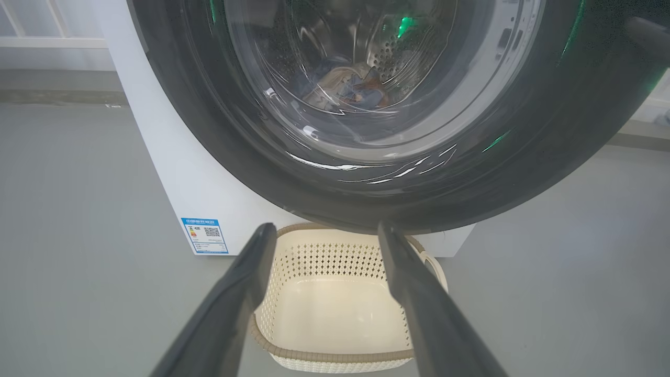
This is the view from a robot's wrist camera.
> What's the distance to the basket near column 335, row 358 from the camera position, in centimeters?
about 30.5 centimeters
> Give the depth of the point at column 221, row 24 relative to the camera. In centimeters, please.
about 28.1 centimeters
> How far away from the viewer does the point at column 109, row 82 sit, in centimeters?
about 91.9 centimeters
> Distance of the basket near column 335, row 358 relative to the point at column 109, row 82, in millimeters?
about 1202 millimeters
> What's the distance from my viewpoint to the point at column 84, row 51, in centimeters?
about 90.7 centimeters
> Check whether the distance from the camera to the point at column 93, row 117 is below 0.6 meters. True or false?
false
